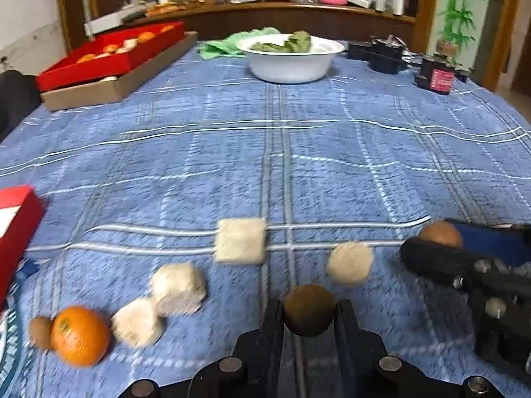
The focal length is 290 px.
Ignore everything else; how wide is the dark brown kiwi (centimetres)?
2 cm
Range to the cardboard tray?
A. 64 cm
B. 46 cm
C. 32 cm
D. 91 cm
C.
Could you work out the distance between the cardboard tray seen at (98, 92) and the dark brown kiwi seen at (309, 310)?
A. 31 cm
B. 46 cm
B.
